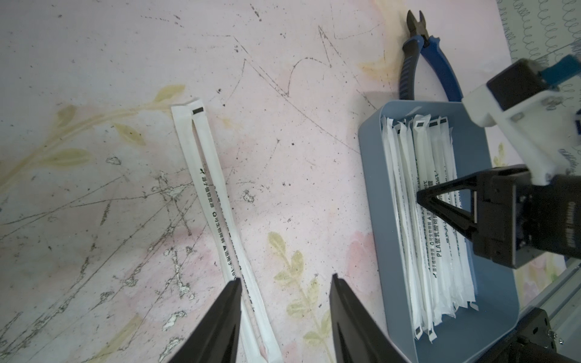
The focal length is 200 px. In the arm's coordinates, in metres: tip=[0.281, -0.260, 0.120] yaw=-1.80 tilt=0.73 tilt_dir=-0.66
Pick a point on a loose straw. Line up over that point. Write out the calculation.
Loose straw: at (224, 201)
Going straight down, the gripper lands at: (249, 255)
Gap right in the picture ≈ -0.024 m
Gap up in the picture ≈ 0.046 m
Picture right, in the arm's axes = (cos(yaw), sin(yaw)) = (cos(-1.80), sin(-1.80)) = (-0.227, -0.974)
Picture up, in the arm's axes = (-sin(yaw), cos(yaw)) = (0.974, -0.227)
Move = gap right × picture right + gap up × picture up = -0.024 × (-0.227, -0.974) + 0.046 × (0.974, -0.227) = (0.050, 0.013) m
Goal = tip + move = (0.281, -0.260) + (0.050, 0.013) = (0.331, -0.247) m
Length of the move = √(0.050² + 0.013²) = 0.052 m
Lined up before the move (within 0.02 m)? 0.052 ≥ 0.02, so no
